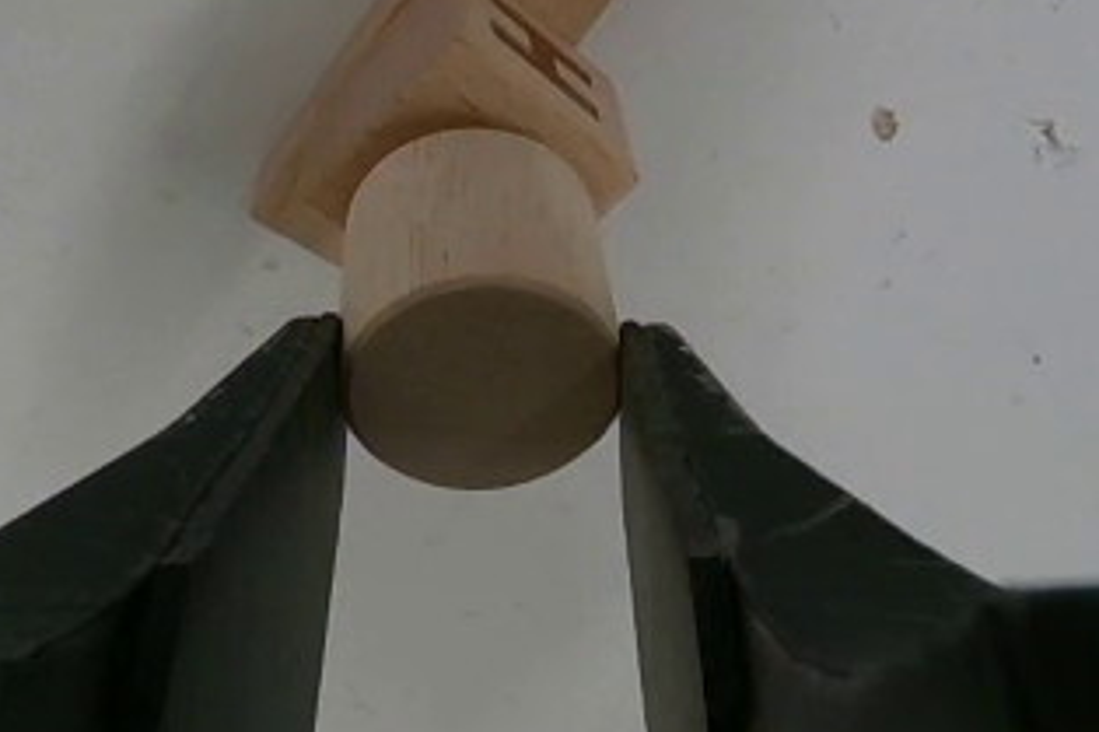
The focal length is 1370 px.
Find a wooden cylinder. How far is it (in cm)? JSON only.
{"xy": [477, 306], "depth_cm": 13.4}
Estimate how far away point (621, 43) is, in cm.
20.3
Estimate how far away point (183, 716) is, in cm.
8.2
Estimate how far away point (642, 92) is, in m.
0.208
